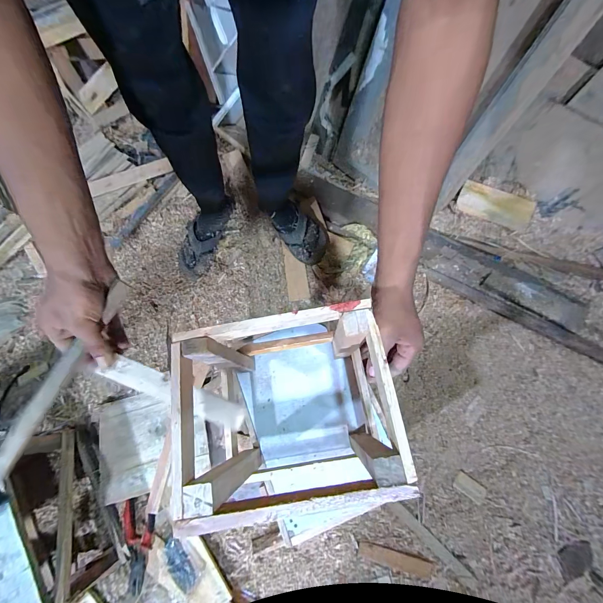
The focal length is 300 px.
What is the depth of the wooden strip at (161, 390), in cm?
34.3
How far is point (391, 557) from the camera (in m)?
0.62
